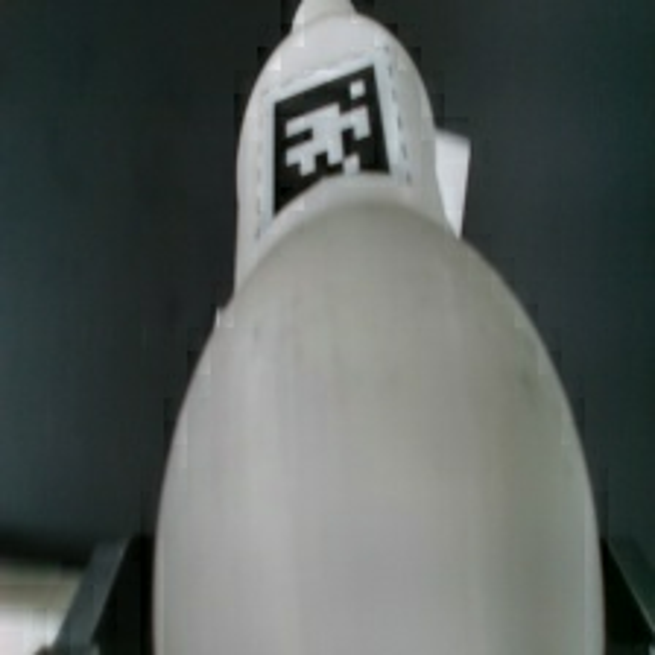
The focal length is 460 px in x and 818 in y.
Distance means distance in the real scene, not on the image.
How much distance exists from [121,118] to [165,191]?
0.027 metres

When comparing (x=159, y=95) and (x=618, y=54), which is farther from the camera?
(x=618, y=54)

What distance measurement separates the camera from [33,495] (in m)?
0.216

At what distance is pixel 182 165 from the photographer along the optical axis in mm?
221

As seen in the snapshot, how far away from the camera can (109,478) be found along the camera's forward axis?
22.2 cm

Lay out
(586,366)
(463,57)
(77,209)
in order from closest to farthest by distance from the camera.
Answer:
1. (77,209)
2. (463,57)
3. (586,366)

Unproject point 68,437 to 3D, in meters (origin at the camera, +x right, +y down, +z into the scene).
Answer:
(-0.124, 0.030, 0.218)

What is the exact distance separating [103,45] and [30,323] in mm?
79

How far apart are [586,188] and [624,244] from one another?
0.100ft

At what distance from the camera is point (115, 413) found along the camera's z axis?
221 mm

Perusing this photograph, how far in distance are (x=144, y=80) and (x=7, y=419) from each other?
0.356ft

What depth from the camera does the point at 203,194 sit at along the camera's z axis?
22.3cm

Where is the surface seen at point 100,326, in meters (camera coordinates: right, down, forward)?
(-0.109, 0.001, 0.218)

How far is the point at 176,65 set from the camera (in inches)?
8.62

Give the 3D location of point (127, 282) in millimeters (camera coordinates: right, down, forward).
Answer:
(-97, -11, 219)

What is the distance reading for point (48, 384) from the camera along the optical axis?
0.215m

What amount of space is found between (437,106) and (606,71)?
0.099 m

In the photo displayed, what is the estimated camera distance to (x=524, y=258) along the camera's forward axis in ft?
0.830

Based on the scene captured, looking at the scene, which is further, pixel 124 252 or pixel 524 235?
pixel 524 235

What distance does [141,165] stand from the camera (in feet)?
0.715

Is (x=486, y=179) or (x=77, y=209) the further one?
(x=486, y=179)

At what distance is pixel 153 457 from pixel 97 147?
86 mm

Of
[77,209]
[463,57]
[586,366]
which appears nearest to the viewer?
[77,209]
